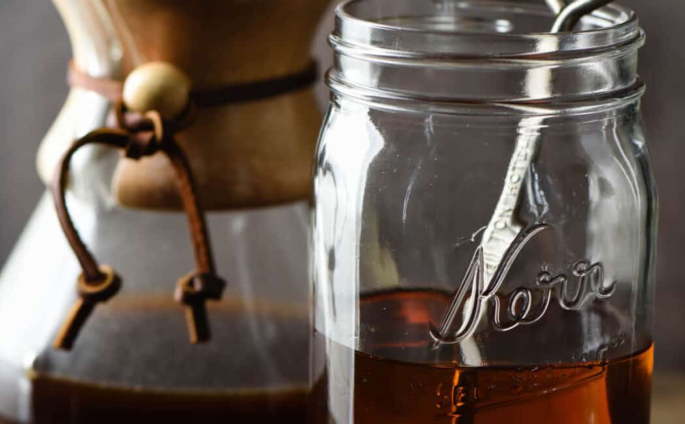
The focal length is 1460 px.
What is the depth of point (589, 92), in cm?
37.7
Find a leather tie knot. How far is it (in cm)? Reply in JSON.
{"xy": [197, 301], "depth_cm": 43.9}
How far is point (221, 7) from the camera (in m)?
0.436
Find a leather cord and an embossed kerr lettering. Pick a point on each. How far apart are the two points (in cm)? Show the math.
Leather cord: at (136, 149), depth ≈ 43.6 cm
Embossed kerr lettering: at (519, 297), depth ≈ 38.6 cm
Difference in the image plane ≈ 11.6 cm
Depth difference = 43.6 - 38.6 = 5.0 cm
Total distance = √(difference in the image plane² + depth difference²) = √(11.6² + 5.0²) = 12.6 cm
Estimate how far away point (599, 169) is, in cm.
38.4
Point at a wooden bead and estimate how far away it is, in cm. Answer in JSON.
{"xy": [156, 89], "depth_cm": 43.7}
